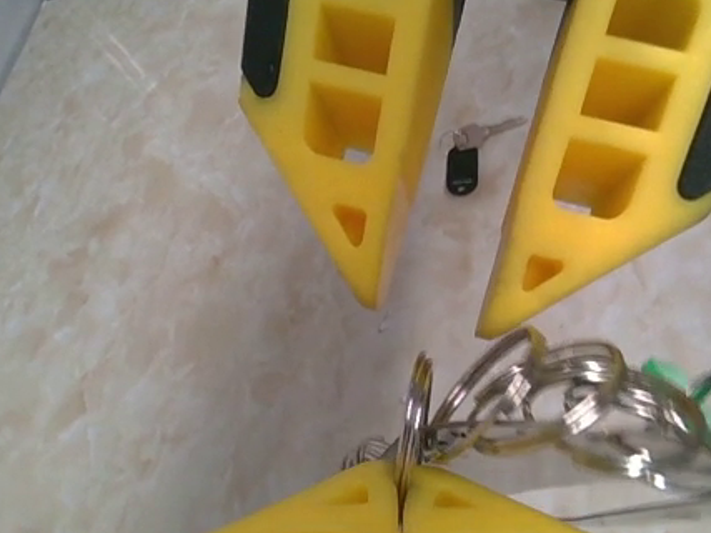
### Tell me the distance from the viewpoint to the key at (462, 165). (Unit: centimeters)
45 cm from the camera.

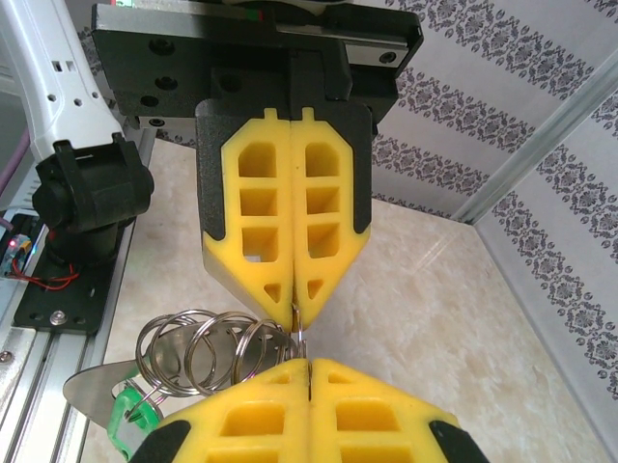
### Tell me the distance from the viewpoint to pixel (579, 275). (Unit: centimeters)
69 cm from the camera.

